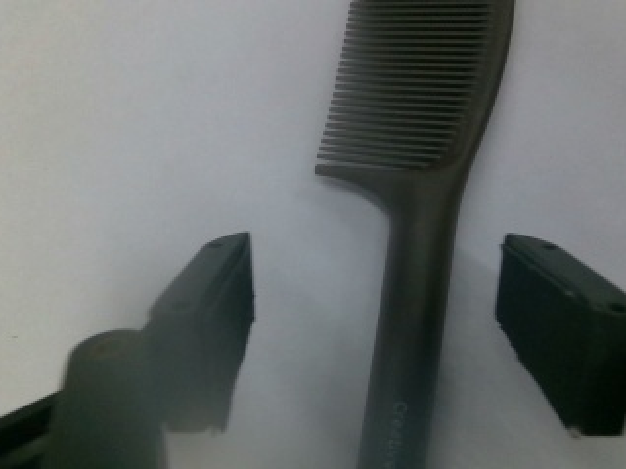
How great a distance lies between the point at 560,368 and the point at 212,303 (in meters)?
0.062

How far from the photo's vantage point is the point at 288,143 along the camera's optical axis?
145mm

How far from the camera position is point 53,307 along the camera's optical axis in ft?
0.533

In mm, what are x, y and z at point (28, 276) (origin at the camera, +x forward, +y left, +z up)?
(166, 107, -16)

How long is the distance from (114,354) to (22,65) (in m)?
0.163

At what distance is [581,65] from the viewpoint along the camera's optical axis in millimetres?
124

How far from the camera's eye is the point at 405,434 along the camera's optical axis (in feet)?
0.305

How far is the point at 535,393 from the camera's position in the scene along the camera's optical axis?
0.121 metres

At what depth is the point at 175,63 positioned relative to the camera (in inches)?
6.21

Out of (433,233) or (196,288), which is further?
(433,233)

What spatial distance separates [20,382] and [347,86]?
0.160 m

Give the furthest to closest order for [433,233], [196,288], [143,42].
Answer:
[143,42] > [433,233] > [196,288]

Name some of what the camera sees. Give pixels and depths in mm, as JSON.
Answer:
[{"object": "comb", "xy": [423, 88], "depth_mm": 132}]

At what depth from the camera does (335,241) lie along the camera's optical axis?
138 millimetres

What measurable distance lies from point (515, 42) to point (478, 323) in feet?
0.291

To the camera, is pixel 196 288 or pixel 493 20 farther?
pixel 493 20

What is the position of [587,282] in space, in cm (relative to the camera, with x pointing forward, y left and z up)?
(7.0, -4.7, -0.8)

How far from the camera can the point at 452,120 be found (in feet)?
0.419
